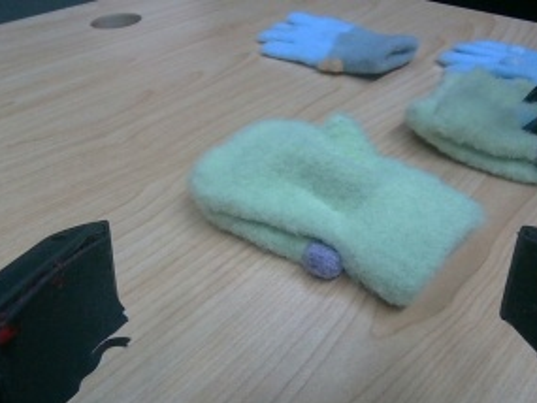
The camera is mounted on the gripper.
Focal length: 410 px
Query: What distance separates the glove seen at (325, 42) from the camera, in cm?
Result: 31.6 cm from the camera.
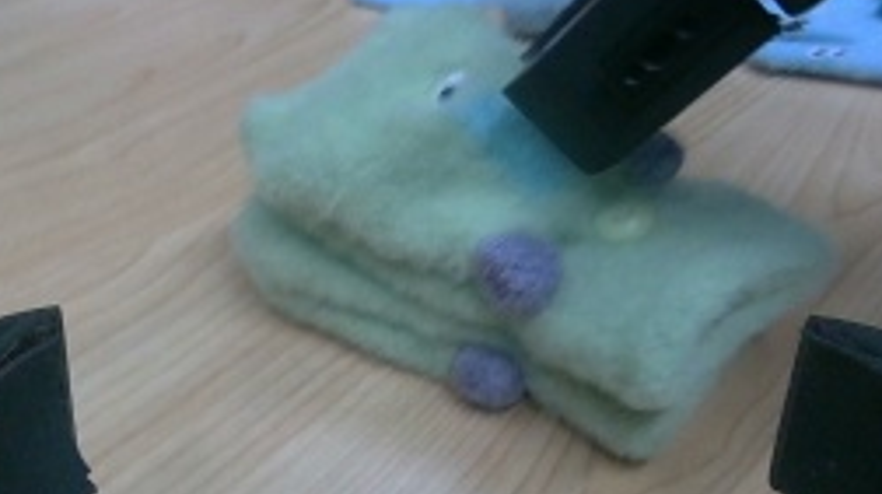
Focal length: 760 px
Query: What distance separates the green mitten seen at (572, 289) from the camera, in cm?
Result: 14.3 cm from the camera.
